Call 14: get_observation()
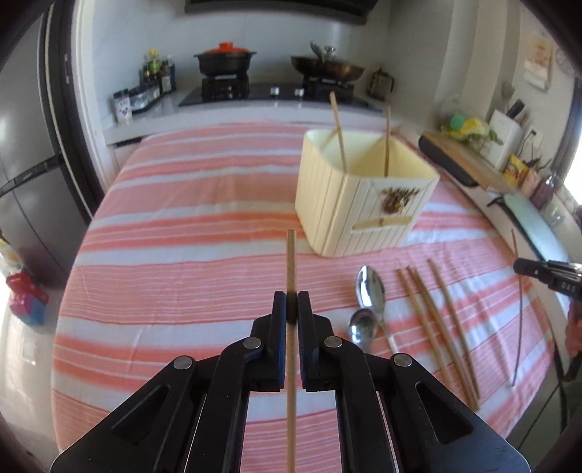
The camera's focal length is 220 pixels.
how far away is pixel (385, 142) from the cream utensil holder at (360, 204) 6.3 inches
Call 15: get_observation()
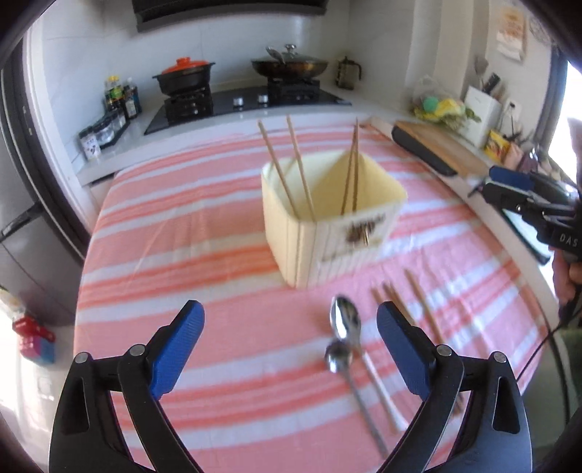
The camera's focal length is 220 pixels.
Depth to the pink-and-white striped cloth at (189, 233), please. 14.2 inches
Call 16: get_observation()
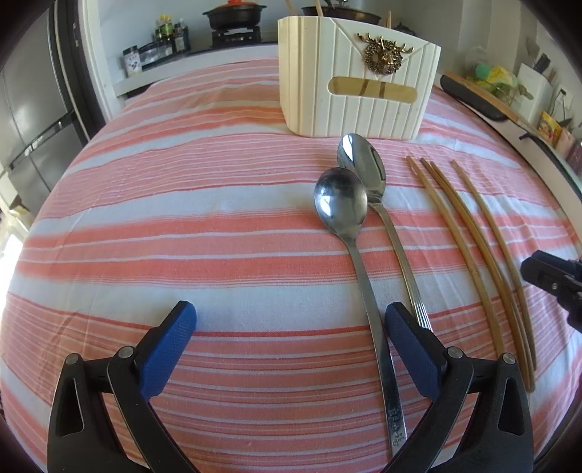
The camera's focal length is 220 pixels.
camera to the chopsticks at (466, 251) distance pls 5.0 inches
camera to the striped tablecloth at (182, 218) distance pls 5.8 inches
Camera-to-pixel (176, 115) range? 10.3 inches
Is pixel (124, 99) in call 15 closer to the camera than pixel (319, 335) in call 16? Nope
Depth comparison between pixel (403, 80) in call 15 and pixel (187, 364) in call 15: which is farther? Pixel (403, 80) in call 15
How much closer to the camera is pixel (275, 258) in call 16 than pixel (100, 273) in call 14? 4.0 inches
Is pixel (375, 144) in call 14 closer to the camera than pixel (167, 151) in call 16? Nope
